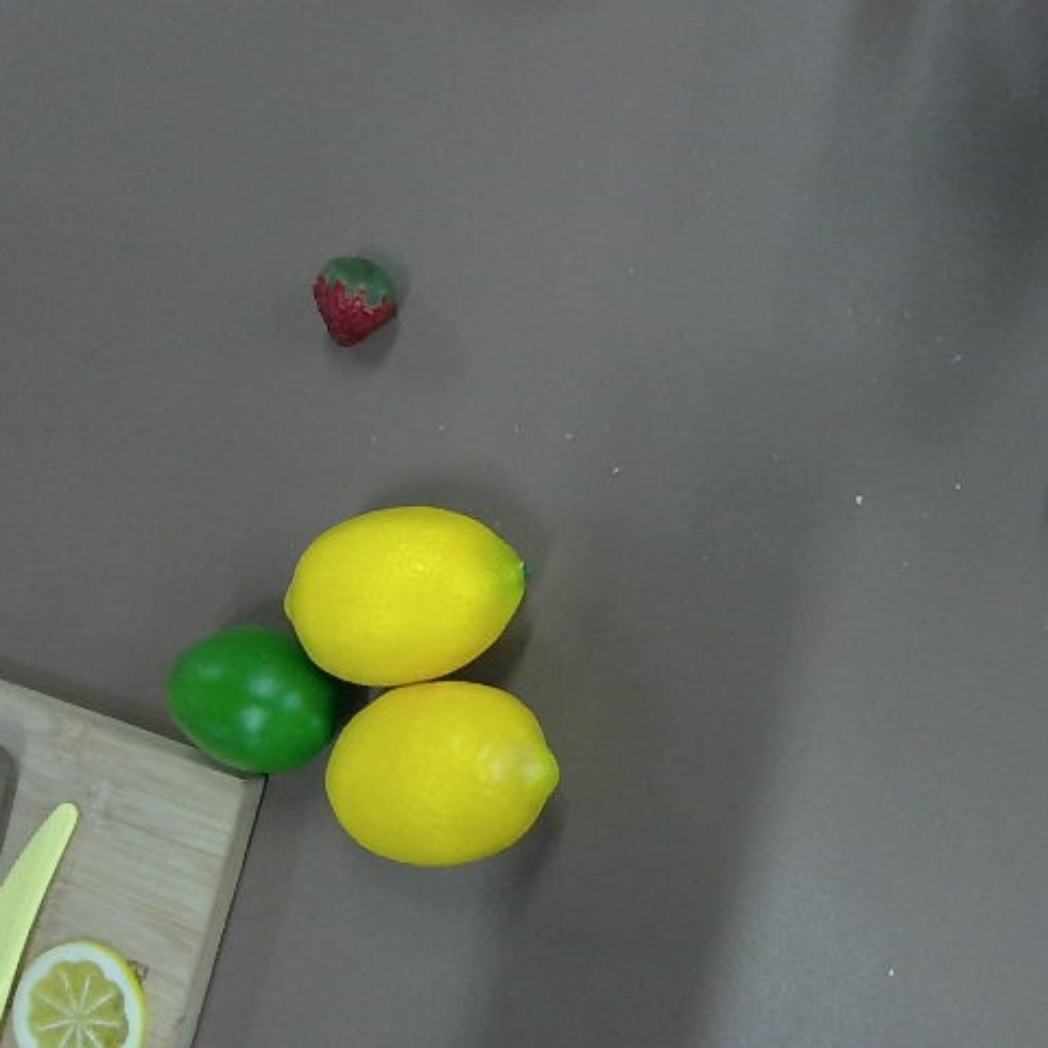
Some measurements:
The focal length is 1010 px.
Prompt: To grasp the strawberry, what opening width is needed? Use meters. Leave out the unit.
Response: 0.031

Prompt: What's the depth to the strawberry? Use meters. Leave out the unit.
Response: 0.406

